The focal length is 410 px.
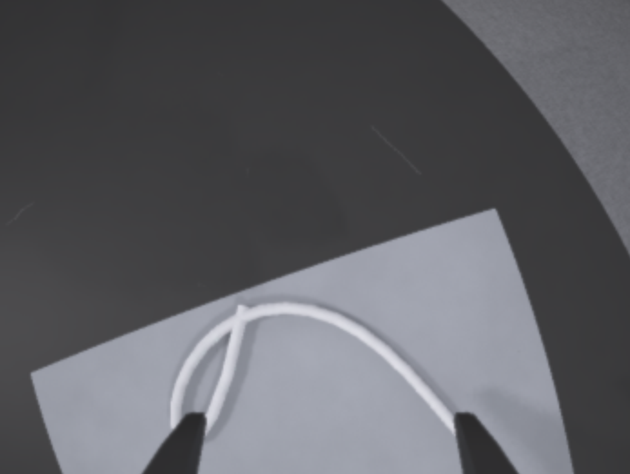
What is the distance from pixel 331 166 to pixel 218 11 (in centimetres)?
14.3

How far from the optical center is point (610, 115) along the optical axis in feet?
4.13

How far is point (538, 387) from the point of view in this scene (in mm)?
180

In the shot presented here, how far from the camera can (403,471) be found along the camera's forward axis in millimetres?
173

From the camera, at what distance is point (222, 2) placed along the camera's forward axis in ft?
0.82

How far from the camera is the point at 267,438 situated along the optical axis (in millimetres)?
180

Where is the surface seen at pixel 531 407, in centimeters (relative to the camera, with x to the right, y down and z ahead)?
(11.4, 8.5, 17.7)

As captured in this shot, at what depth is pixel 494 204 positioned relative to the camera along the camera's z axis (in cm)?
20.6

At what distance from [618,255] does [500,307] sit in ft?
0.30

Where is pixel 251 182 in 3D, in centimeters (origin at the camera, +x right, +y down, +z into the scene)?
(-3.3, -2.9, 21.3)

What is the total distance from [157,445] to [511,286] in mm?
204

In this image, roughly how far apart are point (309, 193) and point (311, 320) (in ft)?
0.21

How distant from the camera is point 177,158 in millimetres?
219

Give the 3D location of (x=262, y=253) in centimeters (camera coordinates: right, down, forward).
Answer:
(-2.6, 0.8, 20.4)

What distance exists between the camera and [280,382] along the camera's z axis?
0.613ft

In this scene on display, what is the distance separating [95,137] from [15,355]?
0.468 ft

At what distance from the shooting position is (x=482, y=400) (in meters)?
0.18
